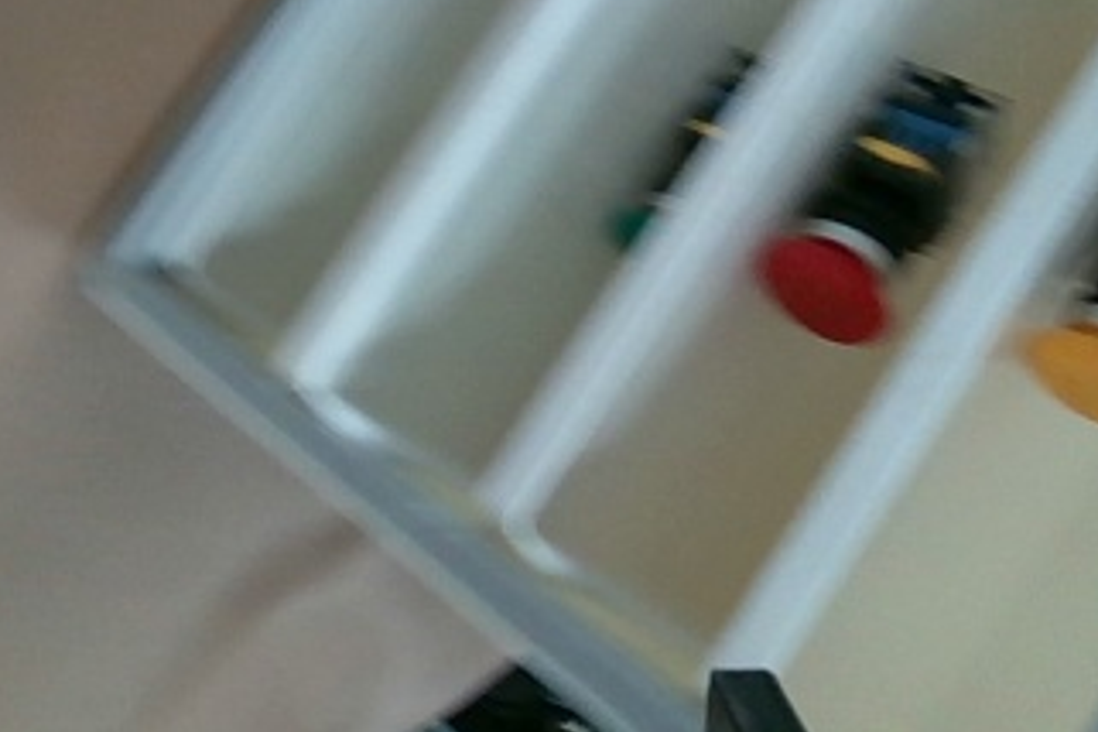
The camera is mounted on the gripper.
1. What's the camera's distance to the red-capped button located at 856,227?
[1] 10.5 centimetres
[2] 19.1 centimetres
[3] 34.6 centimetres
[3]
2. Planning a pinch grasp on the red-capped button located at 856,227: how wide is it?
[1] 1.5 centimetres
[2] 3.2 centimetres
[2]
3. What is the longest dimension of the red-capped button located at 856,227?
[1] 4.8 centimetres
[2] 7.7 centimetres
[2]
